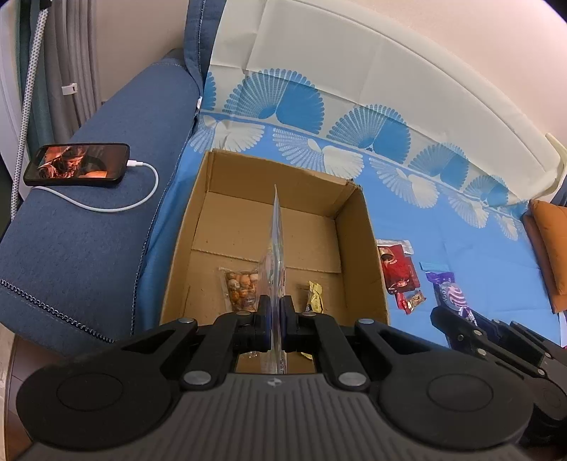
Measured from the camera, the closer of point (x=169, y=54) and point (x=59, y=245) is point (x=59, y=245).
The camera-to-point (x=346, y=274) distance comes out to 0.445m.
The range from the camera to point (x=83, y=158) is 0.276m.
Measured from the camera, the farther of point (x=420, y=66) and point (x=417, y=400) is point (x=420, y=66).
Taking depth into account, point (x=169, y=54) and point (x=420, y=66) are 0.707m apart.
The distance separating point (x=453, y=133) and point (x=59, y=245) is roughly 0.989m.
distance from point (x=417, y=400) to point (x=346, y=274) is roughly 0.409m
